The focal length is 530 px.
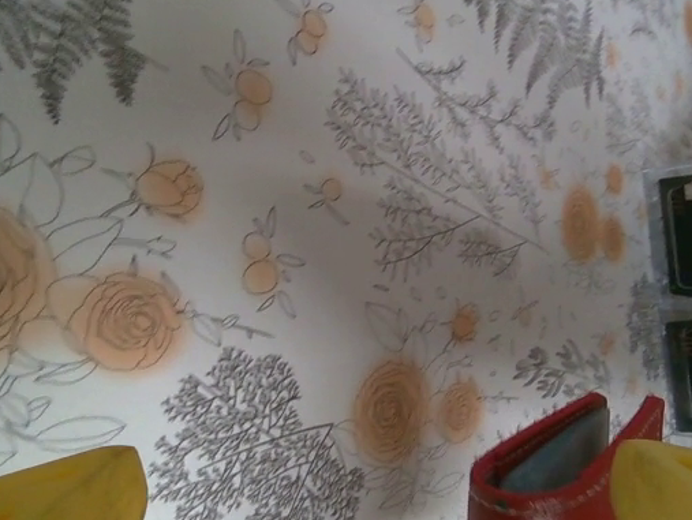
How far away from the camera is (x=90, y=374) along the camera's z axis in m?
0.141

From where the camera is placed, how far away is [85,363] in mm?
140

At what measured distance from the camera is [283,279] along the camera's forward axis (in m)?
0.179

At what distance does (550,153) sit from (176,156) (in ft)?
0.683

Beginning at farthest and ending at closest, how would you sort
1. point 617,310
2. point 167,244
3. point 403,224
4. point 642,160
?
point 642,160, point 617,310, point 403,224, point 167,244

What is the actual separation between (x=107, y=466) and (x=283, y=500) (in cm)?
10.5

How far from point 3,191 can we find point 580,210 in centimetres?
28.1

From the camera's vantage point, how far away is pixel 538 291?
10.79 inches

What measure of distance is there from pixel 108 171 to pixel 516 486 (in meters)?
0.129

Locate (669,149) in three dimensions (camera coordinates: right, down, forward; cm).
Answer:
(24.7, -8.5, 39.4)

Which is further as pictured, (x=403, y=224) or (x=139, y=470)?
(x=403, y=224)

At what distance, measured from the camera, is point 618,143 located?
33.9 cm

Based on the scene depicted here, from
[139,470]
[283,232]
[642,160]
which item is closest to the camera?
[139,470]

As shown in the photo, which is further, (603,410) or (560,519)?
(603,410)

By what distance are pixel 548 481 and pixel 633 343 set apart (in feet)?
0.879

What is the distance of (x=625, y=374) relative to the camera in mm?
335

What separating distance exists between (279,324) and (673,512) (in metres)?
0.126

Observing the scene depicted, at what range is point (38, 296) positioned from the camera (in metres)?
0.135

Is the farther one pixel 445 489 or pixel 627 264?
pixel 627 264

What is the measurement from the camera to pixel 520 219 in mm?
266

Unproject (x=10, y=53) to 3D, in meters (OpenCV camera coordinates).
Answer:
(-0.082, -0.050, 0.133)

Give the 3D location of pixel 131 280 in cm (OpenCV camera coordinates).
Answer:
(-5.9, 0.6, 14.9)

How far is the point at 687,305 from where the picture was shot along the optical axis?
1.208ft
